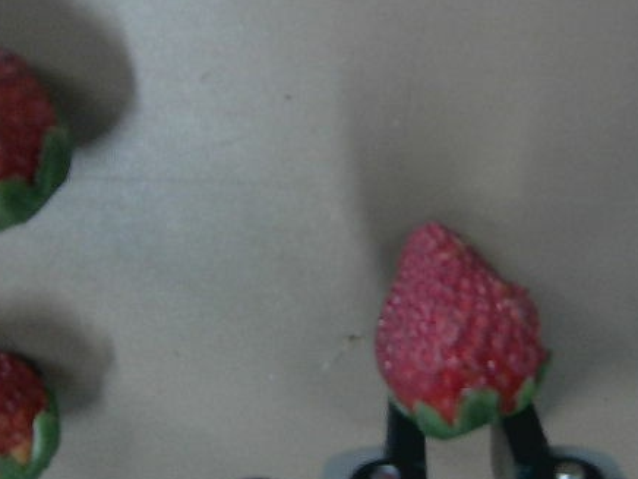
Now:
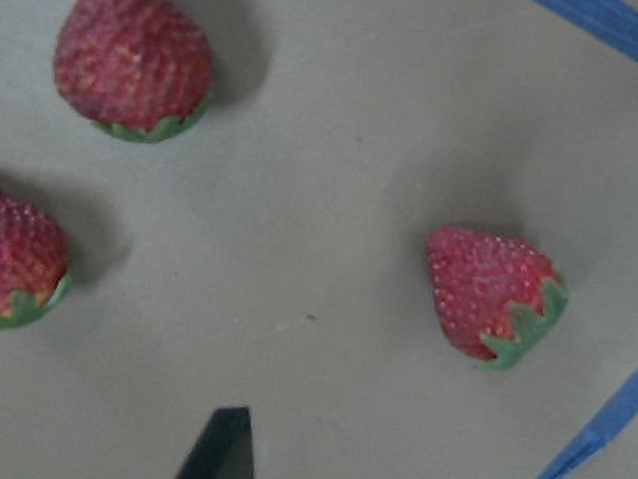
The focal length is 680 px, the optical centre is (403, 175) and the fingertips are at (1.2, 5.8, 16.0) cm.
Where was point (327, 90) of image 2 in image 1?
[212, 57]
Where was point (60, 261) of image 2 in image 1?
[28, 399]
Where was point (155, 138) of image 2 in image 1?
[9, 217]
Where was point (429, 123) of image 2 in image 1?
[362, 33]
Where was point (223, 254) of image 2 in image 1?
[212, 308]
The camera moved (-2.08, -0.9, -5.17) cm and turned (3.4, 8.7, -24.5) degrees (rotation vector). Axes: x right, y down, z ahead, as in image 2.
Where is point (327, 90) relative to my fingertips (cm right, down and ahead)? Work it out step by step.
Same point in image 1: (212, 57)
Lens distortion: small
Without the rotation = (212, 57) rotated by (-3.4, -8.7, 24.5) degrees = (163, -1)
Parallax in x = 163 - 327 = -164 px
Pixels from centre = 163 - 403 = -240 px
Depth = (focal length * move right - pixels from centre * move ahead) / parallax = (680 * (-2.08) - (-240) * (-5.17)) / (-164) = (-1414.4 - 1240.8) / (-164) = -2655.2 / (-164) = 16.2 cm
Right of the camera = (x - centre x) * depth / focal length = (327 - 403) * 16.2 / 680 = -1.8 cm
Down from the camera = (y - centre y) * depth / focal length = (90 - 175) * 16.2 / 680 = -2.0 cm
From the fingertips = (right, down, depth) - fingertips = (-1.8, -2.0, 16.2) - (1.2, 5.8, 16.0) = (-3.0, -7.8, 0.2) cm
Is that point where the fingertips would close? no
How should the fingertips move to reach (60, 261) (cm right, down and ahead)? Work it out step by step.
Same point in image 1: (28, 399)
Lens distortion: small
Without the rotation = (28, 399) rotated by (-3.4, -8.7, 24.5) degrees = (-204, 248)
Parallax in x = -204 - 60 = -264 px
Pixels from centre = -204 - 403 = -607 px
Depth = (focal length * move right - pixels from centre * move ahead) / parallax = (680 * (-2.08) - (-607) * (-5.17)) / (-264) = (-1414.4 - 3138.19) / (-264) = -4552.59 / (-264) = 17.2 cm
Right of the camera = (x - centre x) * depth / focal length = (60 - 403) * 17.2 / 680 = -8.7 cm
Down from the camera = (y - centre y) * depth / focal length = (261 - 175) * 17.2 / 680 = 2.2 cm
From the fingertips = (right, down, depth) - fingertips = (-8.7, 2.2, 17.2) - (1.2, 5.8, 16.0) = (-9.9, -3.6, 1.2) cm
Is that point where the fingertips would close? no
